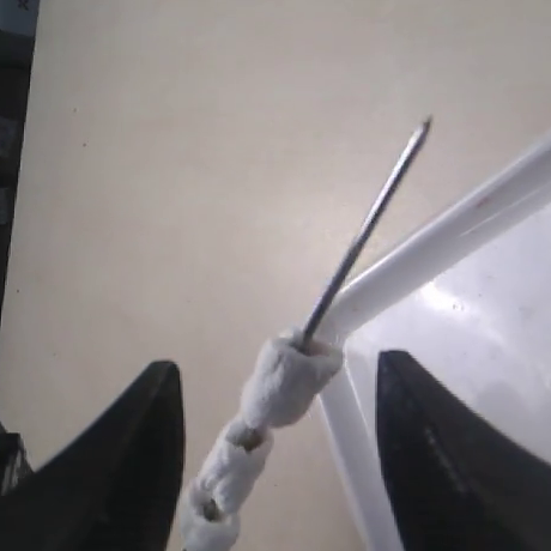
Measured from the fingertips, the thin metal skewer is 17.5 cm away.
